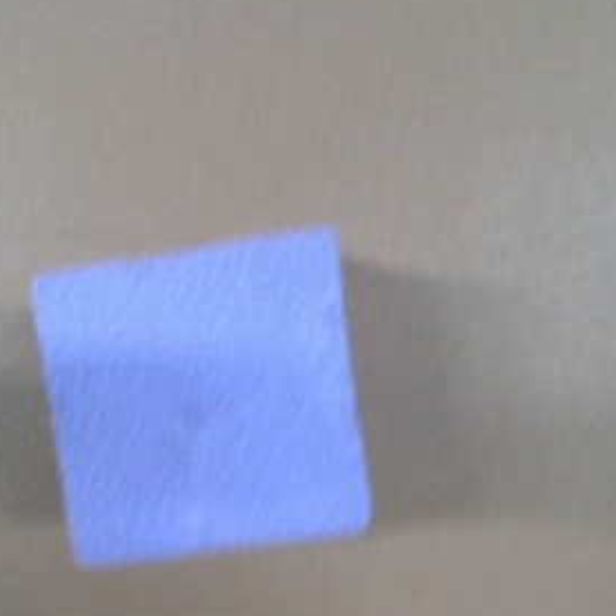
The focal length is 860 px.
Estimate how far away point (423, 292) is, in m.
0.217
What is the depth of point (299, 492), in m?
0.167
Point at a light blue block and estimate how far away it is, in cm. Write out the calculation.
Position in the image: (196, 363)
Edges: (182, 252), (221, 550)
Apparent size = sqrt((221 - 182)^2 + (550 - 252)^2) = 301 px
True size: about 5.8 cm
Depth = focal length * true size / apparent size = 860 * 5.8 / 301 = 16.6 cm
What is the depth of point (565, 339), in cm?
21.5
